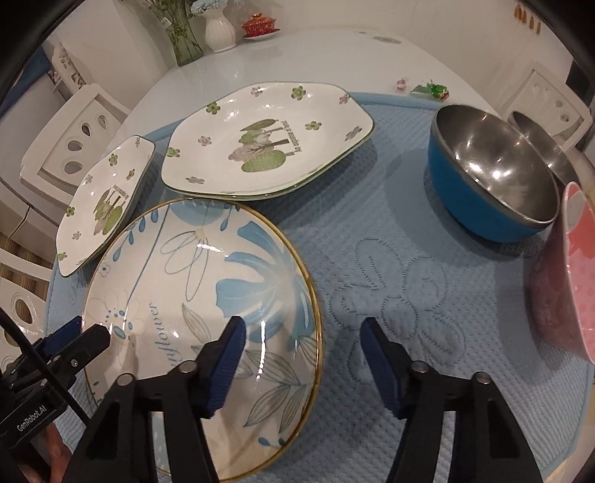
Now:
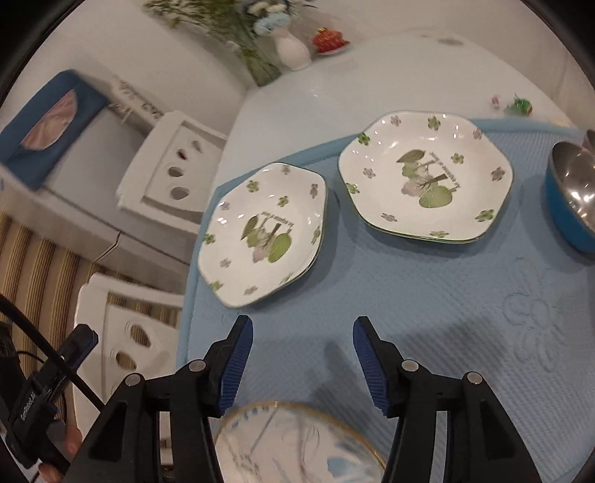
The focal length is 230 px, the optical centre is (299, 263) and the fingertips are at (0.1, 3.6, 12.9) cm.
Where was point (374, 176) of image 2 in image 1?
[209, 144]
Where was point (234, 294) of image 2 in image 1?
[70, 265]
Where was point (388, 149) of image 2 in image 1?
[237, 118]
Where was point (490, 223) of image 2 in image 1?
[307, 179]
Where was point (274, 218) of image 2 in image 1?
[118, 191]
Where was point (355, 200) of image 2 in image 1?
[165, 163]
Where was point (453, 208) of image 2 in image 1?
[279, 170]
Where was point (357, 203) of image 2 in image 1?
[166, 165]
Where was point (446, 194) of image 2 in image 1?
[279, 158]
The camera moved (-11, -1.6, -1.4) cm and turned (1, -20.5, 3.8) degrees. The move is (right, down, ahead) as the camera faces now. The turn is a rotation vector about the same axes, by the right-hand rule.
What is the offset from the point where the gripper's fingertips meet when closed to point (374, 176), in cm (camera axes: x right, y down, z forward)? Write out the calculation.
Same point in image 1: (209, 144)
Lens distortion: too large to triangulate
Depth ≈ 24.1 cm
Right of the camera ≈ 8.7 cm
Down from the camera ≈ -10.0 cm
Offset = (right, down, depth) - fingertips = (8.7, -10.0, 24.1) - (0.1, 3.6, 12.9) = (8.6, -13.6, 11.2) cm
Between the fingers? no
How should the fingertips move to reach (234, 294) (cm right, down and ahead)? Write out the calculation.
Same point in image 1: (70, 265)
Lens distortion: too large to triangulate
Depth ≈ 25.0 cm
Right of the camera ≈ -7.3 cm
Down from the camera ≈ 3.5 cm
Offset = (right, down, depth) - fingertips = (-7.3, 3.5, 25.0) - (0.1, 3.6, 12.9) = (-7.4, -0.1, 12.1) cm
Between the fingers? no
